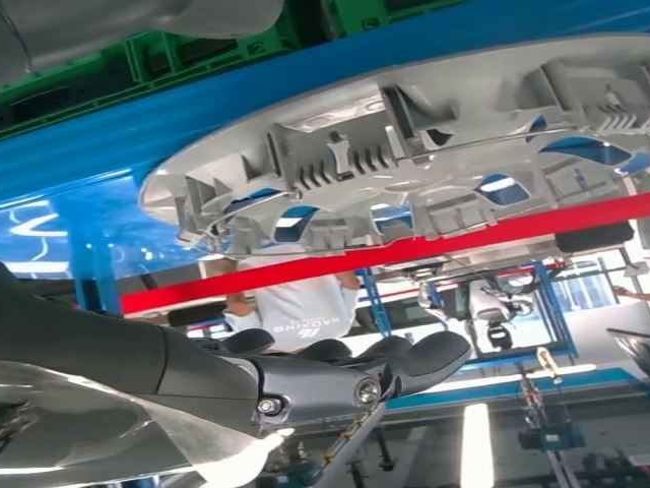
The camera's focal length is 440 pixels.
Measured from the camera, the spot at pixel 247,76 is 7.1 inches away.
The spot at pixel 489,121 and the spot at pixel 247,76 sit about 4.2 inches from each other.
The distance from the spot at pixel 240,80 to the spot at pixel 63,126 is 3.2 inches.
Measured in 3D, the distance from the spot at pixel 235,80 to the spot at pixel 337,53 is 1.7 inches.
The spot at pixel 489,121 appears at a camera distance of 7.6 inches.
The estimated depth of the spot at pixel 337,53 from the camera is 6.9 inches.
